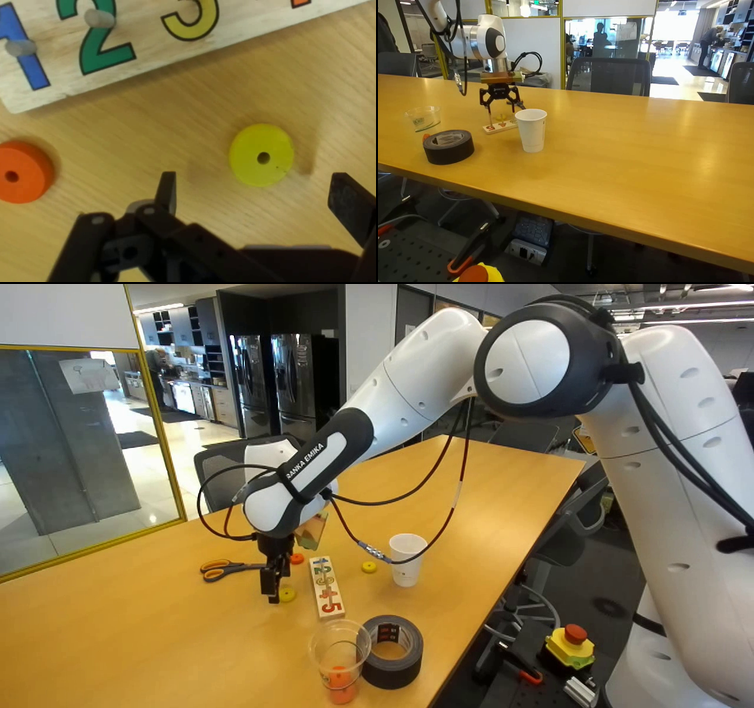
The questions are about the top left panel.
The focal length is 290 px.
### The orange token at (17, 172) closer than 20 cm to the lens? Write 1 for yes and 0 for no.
1

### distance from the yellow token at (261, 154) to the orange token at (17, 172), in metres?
I'd say 0.138 m.

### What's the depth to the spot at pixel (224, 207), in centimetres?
I'd estimate 18.2 cm.

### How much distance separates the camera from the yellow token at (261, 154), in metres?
Roughly 0.163 m from the viewpoint.

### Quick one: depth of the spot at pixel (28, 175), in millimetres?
166 mm from the camera.

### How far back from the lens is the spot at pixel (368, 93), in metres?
It's about 0.156 m away.

